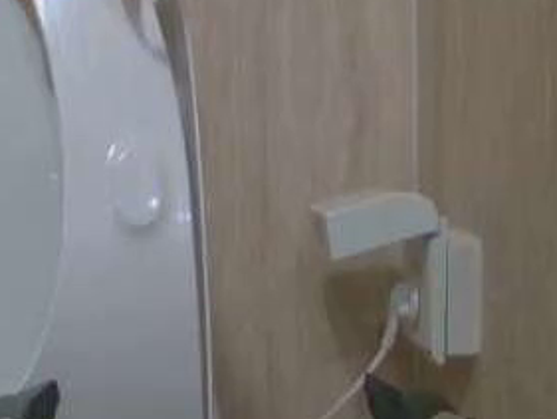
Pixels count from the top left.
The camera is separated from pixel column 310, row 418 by 71.0 centimetres.
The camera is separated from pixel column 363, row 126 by 73.1 centimetres.
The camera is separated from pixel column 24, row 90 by 44.7 centimetres.
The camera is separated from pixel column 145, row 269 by 37.8 centimetres.
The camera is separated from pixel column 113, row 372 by 37.2 centimetres.
